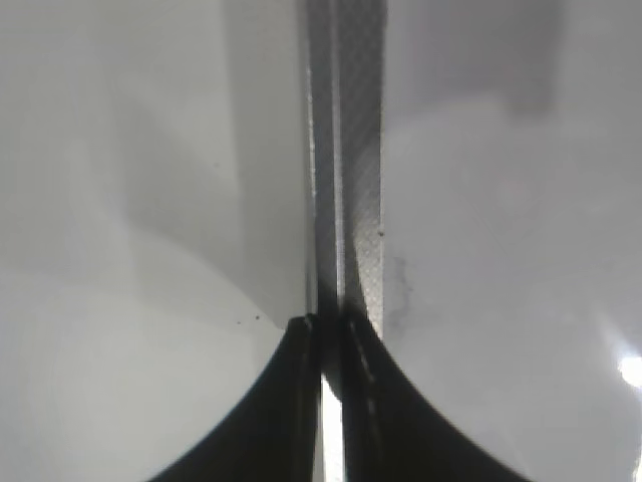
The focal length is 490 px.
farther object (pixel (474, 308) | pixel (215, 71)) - pixel (474, 308)
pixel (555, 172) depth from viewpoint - 121 mm
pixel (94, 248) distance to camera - 116 mm
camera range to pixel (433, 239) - 123 mm
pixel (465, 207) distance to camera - 121 mm
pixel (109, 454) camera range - 134 mm
